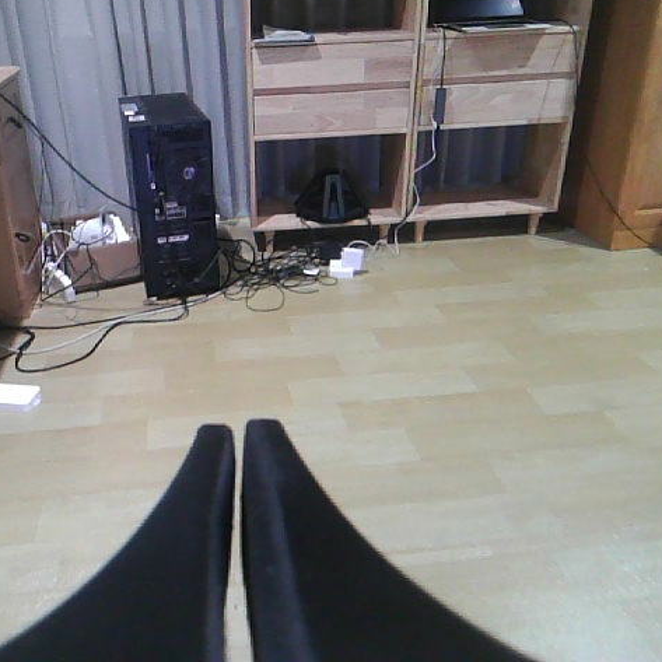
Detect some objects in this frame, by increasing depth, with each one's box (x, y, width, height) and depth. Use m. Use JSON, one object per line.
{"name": "black computer tower", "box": [119, 94, 102, 204], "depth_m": 2.072}
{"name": "white power adapter", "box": [341, 246, 23, 27], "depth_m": 2.409}
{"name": "black bag", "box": [295, 171, 74, 53], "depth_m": 2.554}

